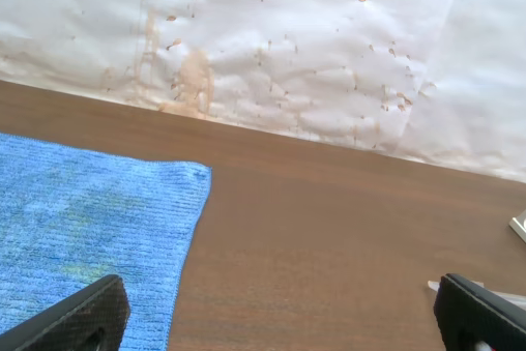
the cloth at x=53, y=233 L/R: left
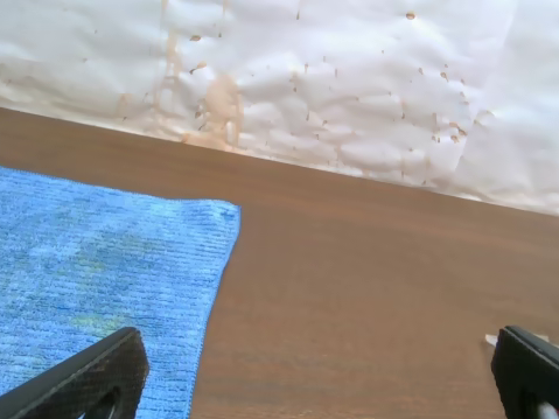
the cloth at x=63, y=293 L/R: left
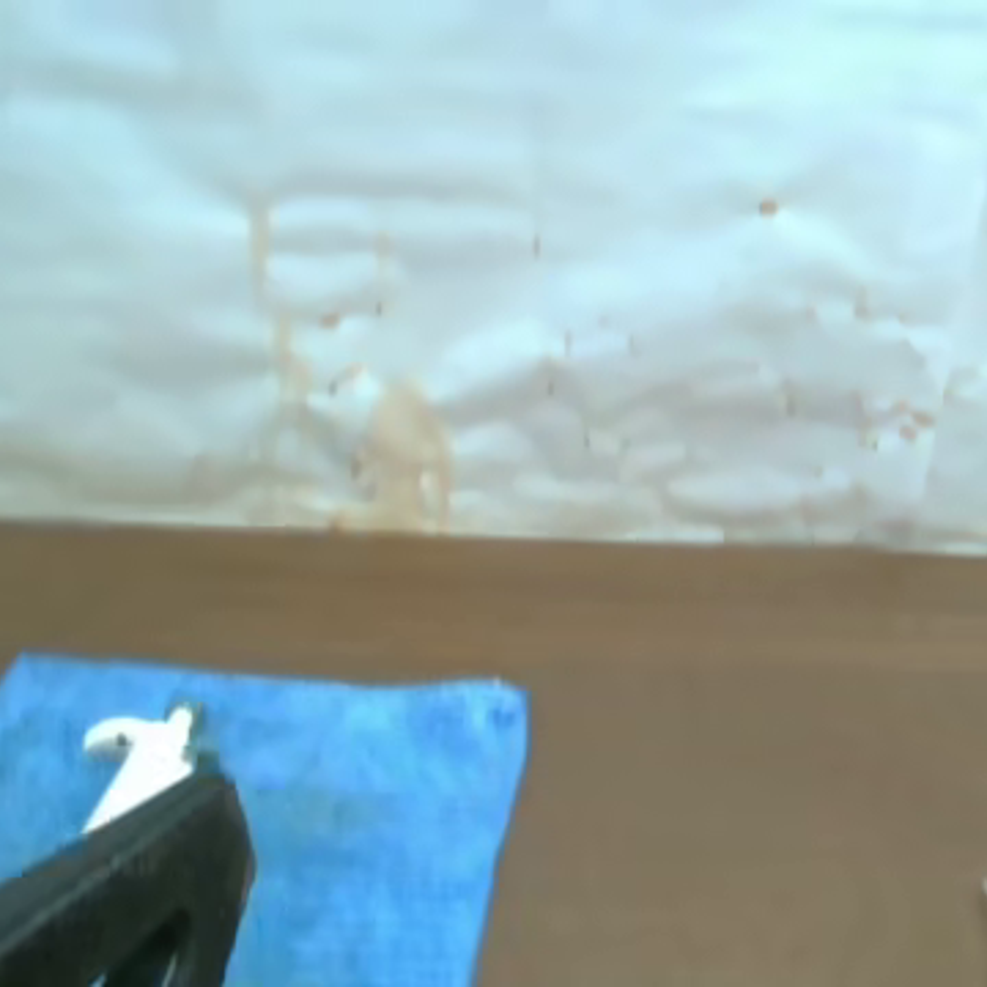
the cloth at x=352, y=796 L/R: left
